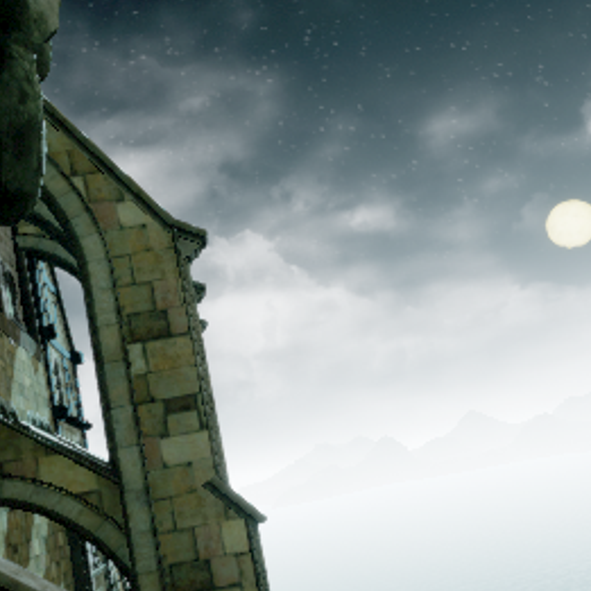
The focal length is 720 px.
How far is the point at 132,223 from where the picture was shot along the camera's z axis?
16.0 metres

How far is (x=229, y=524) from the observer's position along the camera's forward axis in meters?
14.6

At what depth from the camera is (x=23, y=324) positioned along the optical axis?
76.7 ft

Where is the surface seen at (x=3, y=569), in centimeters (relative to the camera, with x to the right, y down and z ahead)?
(-437, 408, 1004)

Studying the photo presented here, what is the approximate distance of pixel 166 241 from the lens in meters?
16.0

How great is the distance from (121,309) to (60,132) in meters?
4.41

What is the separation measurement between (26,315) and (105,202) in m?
9.31

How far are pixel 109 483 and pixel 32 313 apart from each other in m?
11.0

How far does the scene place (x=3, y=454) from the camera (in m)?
14.4

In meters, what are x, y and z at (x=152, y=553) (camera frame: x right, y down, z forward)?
(-2.98, 5.30, 14.16)

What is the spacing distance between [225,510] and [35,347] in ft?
35.0

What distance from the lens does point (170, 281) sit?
622 inches

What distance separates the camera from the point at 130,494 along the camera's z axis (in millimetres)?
14403

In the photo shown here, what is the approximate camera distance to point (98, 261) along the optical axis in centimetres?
1563

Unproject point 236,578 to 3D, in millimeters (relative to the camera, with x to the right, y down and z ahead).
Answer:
(-1275, 5825, 14312)

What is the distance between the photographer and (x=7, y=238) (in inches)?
926
